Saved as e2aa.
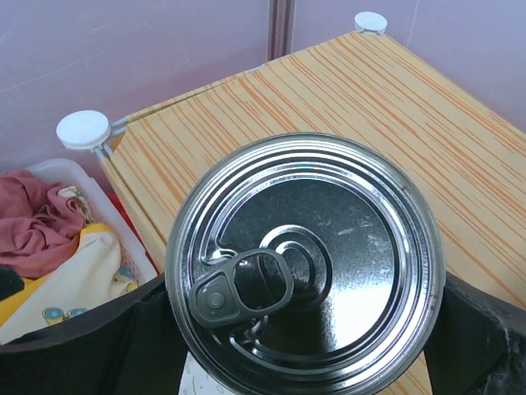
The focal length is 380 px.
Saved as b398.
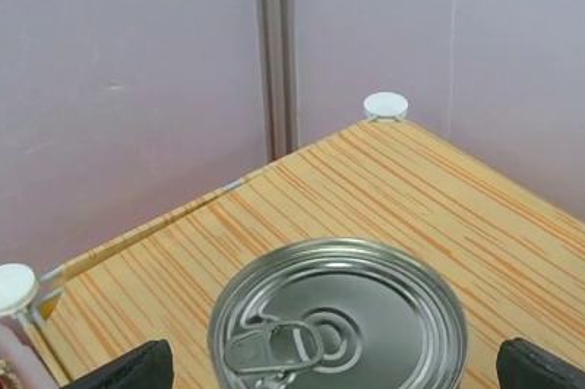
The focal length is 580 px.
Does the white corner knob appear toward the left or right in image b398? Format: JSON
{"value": "left"}
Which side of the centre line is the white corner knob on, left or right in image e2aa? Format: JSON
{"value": "right"}
